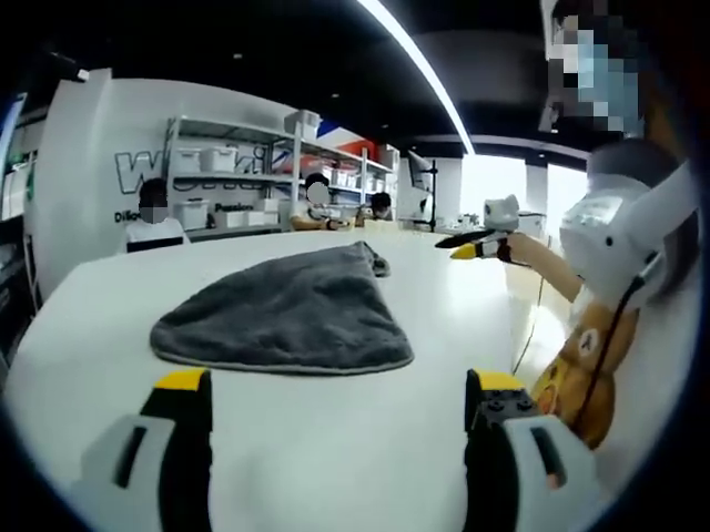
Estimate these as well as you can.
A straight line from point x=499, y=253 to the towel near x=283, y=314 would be 40.4 cm long.
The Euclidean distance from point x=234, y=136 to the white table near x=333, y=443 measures 293.1 cm.
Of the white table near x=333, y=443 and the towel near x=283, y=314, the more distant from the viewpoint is the towel.
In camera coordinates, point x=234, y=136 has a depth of 217.9 cm.
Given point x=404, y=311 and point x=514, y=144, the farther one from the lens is point x=514, y=144.
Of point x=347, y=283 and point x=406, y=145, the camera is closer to point x=347, y=283.
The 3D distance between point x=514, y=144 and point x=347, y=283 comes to 648.9 cm.
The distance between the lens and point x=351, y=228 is 176.0 cm.
